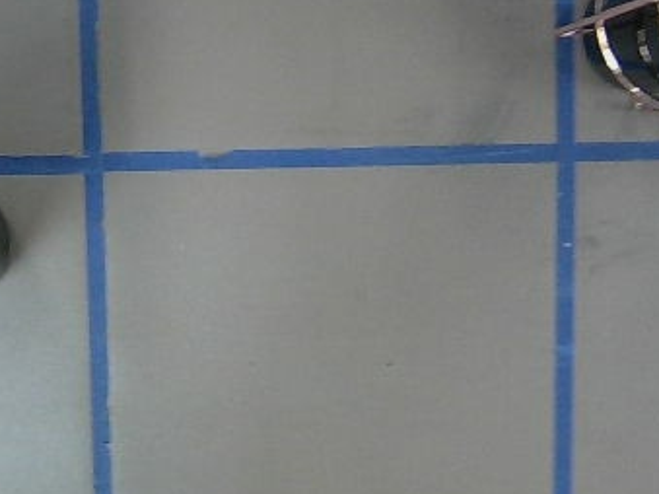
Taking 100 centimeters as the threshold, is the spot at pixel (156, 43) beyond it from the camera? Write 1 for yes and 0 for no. 0
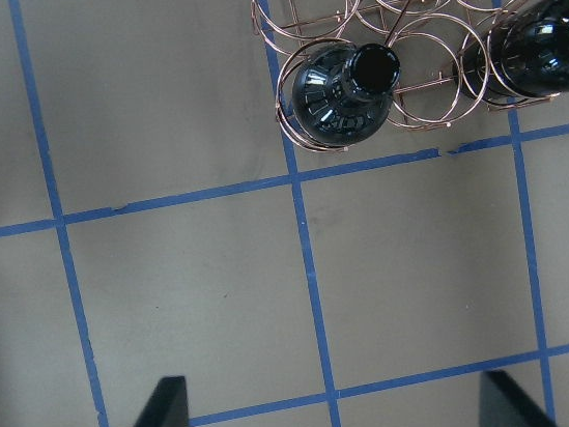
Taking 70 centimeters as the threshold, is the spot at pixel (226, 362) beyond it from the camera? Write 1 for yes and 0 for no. 0
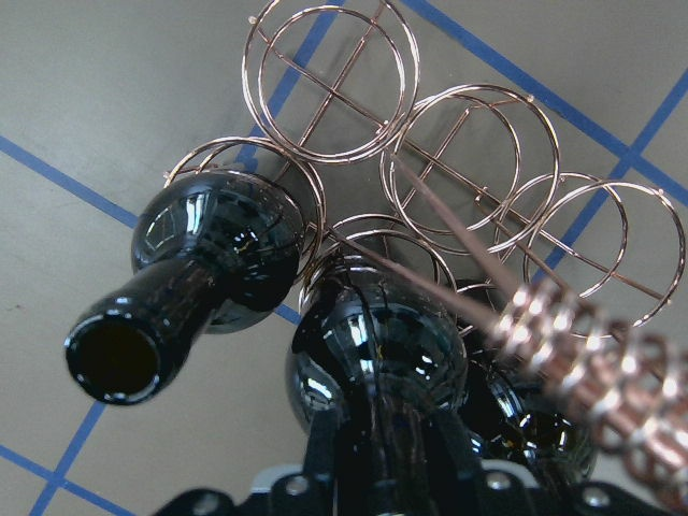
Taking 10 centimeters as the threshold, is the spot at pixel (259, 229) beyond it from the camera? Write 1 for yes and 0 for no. 1
